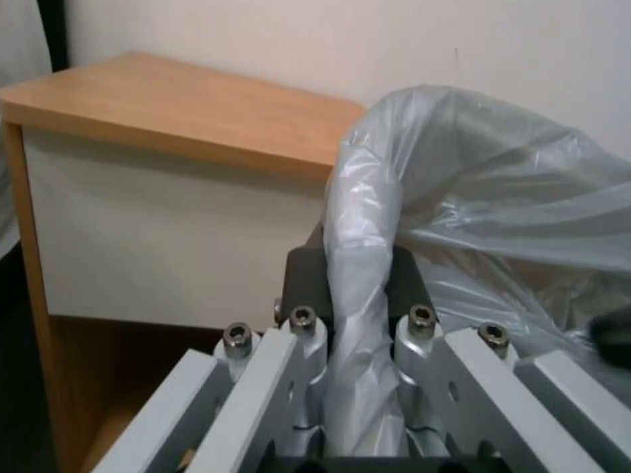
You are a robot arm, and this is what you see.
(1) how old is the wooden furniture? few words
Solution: Can't tell from a photo.
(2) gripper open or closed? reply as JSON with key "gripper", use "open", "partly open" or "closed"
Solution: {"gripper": "partly open"}
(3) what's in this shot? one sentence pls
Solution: A robot gripper with translucent plastic between its fingers, in front of a wood-topped cabinet with a pale front panel against a light wall.
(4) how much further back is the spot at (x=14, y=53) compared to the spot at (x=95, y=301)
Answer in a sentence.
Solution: I'd say 4.7 cm.
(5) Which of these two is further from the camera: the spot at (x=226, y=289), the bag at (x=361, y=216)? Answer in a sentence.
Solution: The spot at (x=226, y=289), it's more distant.
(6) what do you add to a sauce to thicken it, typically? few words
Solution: A cornstarch slurry or a roux.
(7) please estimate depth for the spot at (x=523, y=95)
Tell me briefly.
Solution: Somewhere near 63.2 cm.
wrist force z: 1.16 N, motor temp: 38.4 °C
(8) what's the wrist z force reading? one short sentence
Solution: The wrist z force reads 1.16 N.
